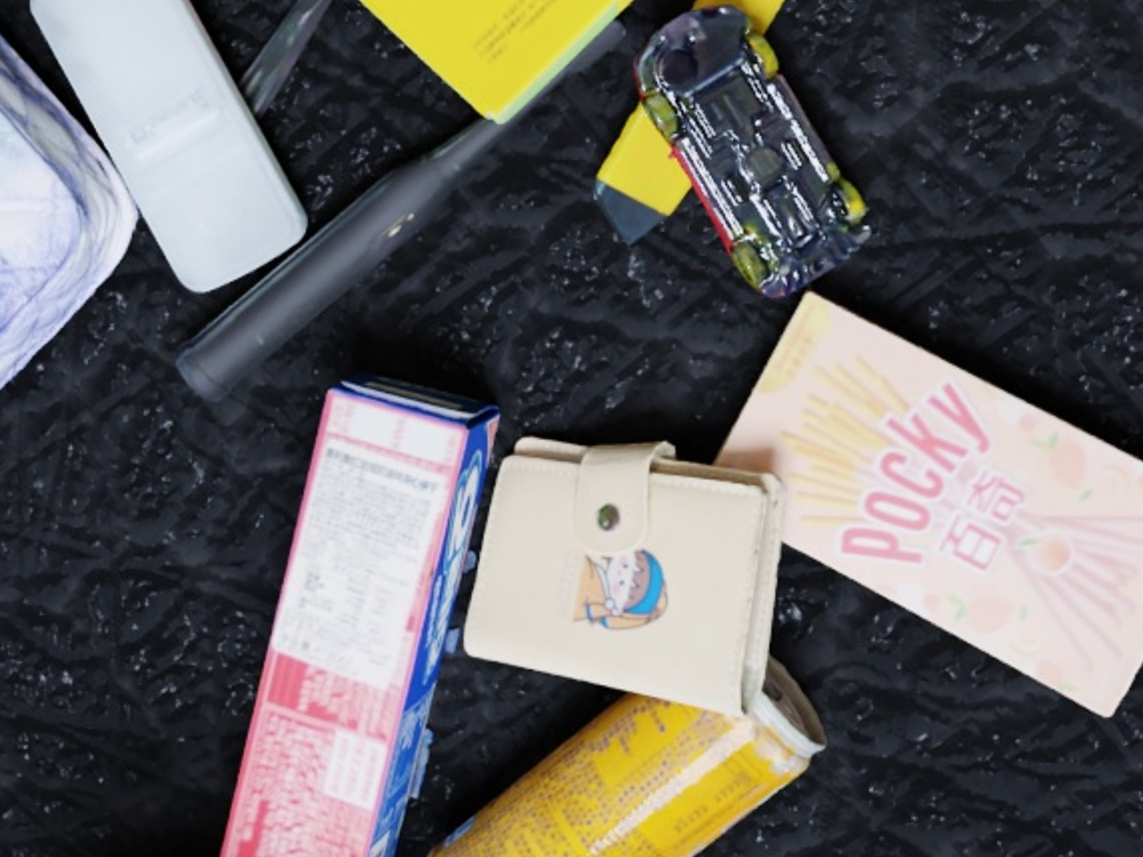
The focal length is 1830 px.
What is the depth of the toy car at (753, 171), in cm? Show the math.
Opposite edges: (668, 22), (825, 275)
Actual size parallel to the image plane ≈ 10.5 cm
Size in pixels = √((825 - 668)² + (275 - 22)²) = 298 px
Depth = focal length × actual size / size in pixels = 1830 × 10.5 / 298 = 64.5 cm
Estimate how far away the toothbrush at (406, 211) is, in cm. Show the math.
Opposite edges: (184, 384), (616, 21)
Actual size parallel to the image plane ≈ 21.2 cm
Size in pixels = √((616 - 184)² + (384 - 21)²) = 564 px
Depth = focal length × actual size / size in pixels = 1830 × 21.2 / 564 = 68.8 cm
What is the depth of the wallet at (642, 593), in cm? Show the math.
Opposite edges: (483, 532), (774, 600)
Actual size parallel to the image plane ≈ 10.6 cm
Size in pixels = √((774 - 483)² + (600 - 532)²) = 299 px
Depth = focal length × actual size / size in pixels = 1830 × 10.6 / 299 = 64.9 cm
